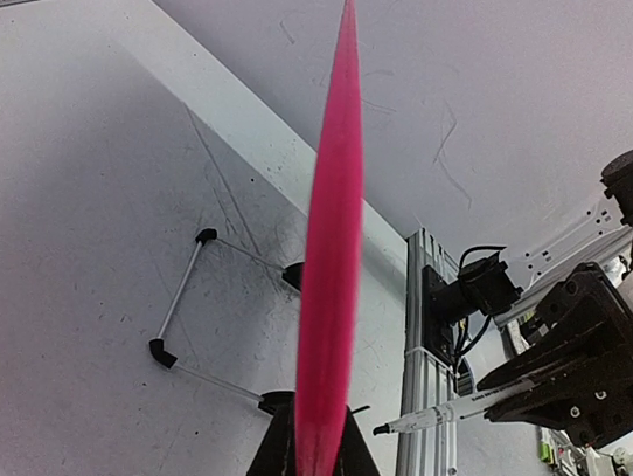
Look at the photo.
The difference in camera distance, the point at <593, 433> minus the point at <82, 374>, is -6cm.
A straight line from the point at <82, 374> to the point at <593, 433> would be 33cm long.
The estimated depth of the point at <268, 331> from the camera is 39cm.
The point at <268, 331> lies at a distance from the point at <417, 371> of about 25cm.
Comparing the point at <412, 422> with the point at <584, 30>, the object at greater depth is the point at <584, 30>.
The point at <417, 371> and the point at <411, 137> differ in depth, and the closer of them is the point at <417, 371>.
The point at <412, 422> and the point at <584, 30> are 69cm apart.
